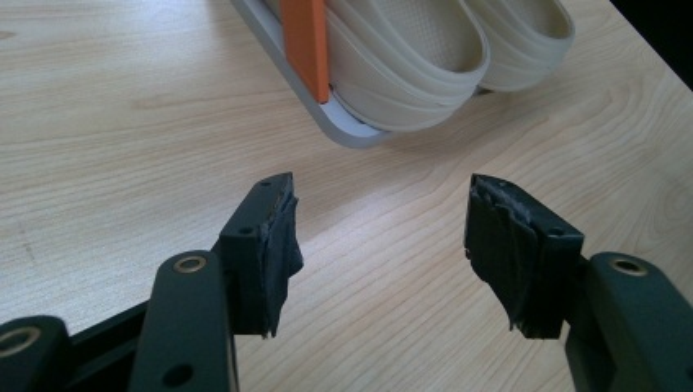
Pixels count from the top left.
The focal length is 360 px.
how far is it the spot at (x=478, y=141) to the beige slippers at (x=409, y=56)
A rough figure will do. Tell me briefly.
approx 115 millimetres

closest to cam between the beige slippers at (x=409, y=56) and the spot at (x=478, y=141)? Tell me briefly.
Going with the beige slippers at (x=409, y=56).

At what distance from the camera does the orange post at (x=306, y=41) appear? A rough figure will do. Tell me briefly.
I'd estimate 191 millimetres.

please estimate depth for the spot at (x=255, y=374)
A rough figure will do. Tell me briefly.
It's roughly 144 millimetres from the lens.

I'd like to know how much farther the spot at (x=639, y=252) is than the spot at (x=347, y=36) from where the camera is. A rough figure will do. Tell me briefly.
It's 90 millimetres deeper.

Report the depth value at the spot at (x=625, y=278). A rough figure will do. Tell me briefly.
It's 63 millimetres away.

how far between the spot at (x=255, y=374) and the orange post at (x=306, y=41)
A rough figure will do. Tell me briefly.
It's about 165 millimetres.

